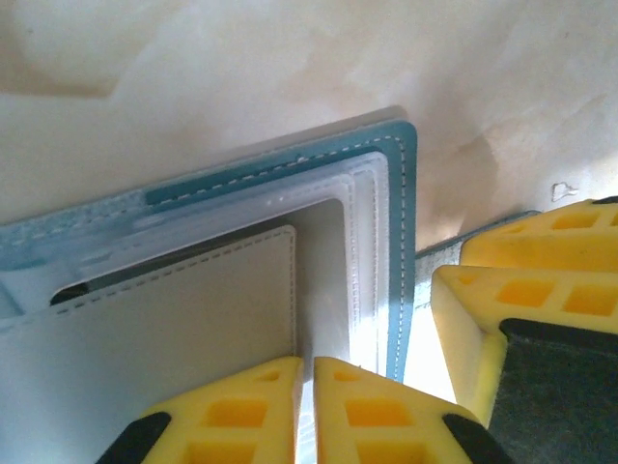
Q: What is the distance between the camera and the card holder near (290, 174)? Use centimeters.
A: 7.7 cm.
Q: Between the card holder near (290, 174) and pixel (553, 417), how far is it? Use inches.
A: Roughly 2.5 in in a straight line.
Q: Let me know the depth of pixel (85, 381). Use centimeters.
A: Looks like 7.3 cm.
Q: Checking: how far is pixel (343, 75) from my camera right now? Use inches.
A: The depth is 2.9 in.
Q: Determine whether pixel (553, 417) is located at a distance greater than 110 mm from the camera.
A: no
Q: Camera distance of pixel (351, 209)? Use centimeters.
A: 8.7 cm.
